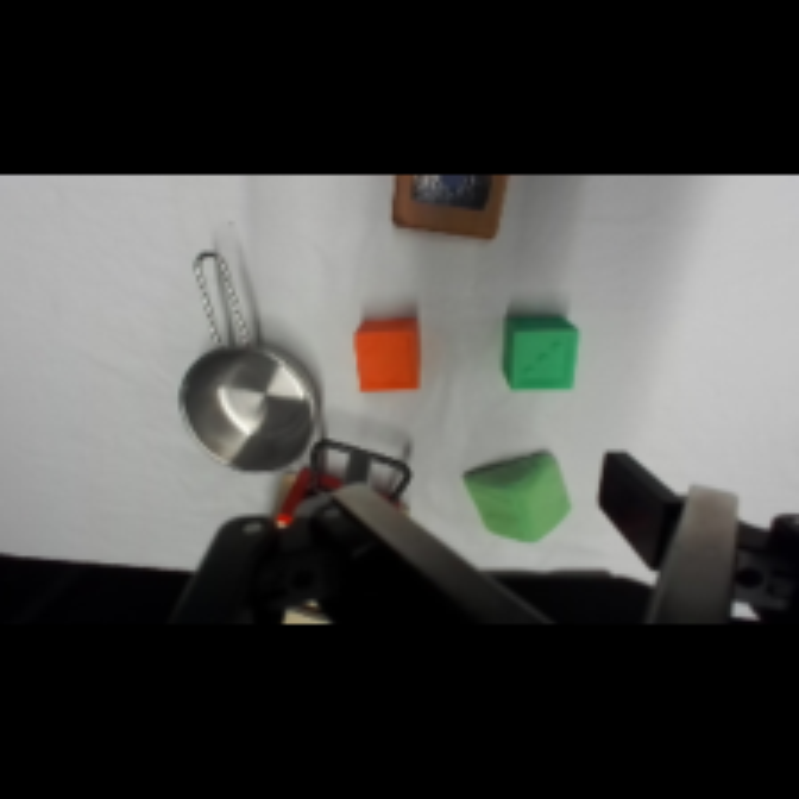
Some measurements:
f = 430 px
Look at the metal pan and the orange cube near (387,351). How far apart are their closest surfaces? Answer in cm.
5.0
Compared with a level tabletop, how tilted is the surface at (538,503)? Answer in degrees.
34
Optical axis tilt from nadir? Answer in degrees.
21
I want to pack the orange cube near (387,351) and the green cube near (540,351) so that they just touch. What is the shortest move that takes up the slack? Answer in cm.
7.6
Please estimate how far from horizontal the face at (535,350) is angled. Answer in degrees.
1
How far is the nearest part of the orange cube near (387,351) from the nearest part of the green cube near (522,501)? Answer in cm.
13.0
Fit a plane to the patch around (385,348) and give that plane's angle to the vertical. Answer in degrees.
88
